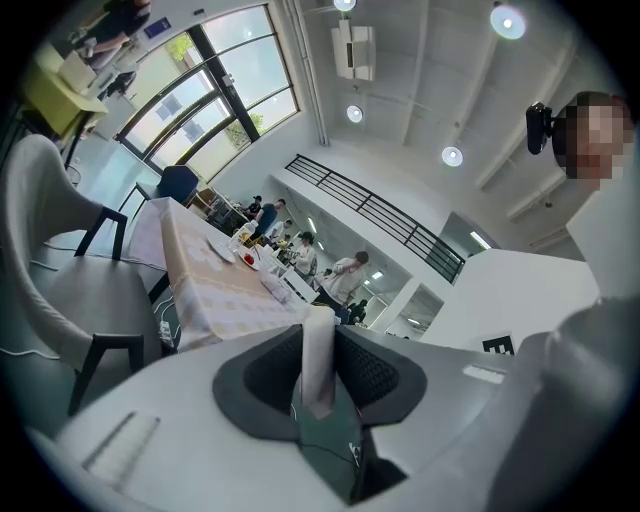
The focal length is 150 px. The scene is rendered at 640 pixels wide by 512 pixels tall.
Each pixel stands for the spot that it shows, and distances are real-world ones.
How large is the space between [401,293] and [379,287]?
2.129m

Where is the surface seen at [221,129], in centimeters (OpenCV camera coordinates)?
(-243.9, -308.2, 273.8)

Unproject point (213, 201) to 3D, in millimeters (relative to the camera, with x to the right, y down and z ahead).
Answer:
(-2569, -1251, 3129)

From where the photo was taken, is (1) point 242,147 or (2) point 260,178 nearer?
(1) point 242,147

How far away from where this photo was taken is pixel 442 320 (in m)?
2.566

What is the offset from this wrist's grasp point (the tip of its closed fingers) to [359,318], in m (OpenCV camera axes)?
(0.972, 1.560, 3.371)

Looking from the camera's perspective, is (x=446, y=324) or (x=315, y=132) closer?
(x=446, y=324)

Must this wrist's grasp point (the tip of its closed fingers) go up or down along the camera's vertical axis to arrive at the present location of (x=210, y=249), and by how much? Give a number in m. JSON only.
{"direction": "up", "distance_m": 0.067}

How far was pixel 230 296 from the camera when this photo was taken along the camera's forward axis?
38.8 centimetres

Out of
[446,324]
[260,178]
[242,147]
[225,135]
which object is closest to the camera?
[446,324]

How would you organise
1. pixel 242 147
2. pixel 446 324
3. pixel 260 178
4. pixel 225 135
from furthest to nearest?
pixel 260 178
pixel 242 147
pixel 225 135
pixel 446 324

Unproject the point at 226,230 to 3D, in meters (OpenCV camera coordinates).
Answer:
(-2.340, -0.567, 3.440)

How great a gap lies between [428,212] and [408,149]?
249.9 cm

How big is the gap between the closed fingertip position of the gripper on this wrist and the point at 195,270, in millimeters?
407

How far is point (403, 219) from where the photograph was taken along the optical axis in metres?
3.658

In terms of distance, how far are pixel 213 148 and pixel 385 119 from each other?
16.535ft

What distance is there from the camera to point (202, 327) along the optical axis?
0.231 m

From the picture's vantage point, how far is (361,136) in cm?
475.5

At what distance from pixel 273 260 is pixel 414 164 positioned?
5.071 m

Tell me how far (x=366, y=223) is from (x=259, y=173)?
360.4 centimetres

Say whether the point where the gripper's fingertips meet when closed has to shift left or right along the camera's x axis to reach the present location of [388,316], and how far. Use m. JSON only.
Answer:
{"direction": "right", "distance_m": 1.480}

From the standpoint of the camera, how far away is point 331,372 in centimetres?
9.1

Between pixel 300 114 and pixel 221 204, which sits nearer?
pixel 221 204

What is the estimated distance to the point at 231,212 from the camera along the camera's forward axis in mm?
3221

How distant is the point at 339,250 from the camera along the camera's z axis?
547.4 cm

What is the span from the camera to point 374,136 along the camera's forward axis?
14.440ft

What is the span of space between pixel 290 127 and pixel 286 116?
0.392 meters
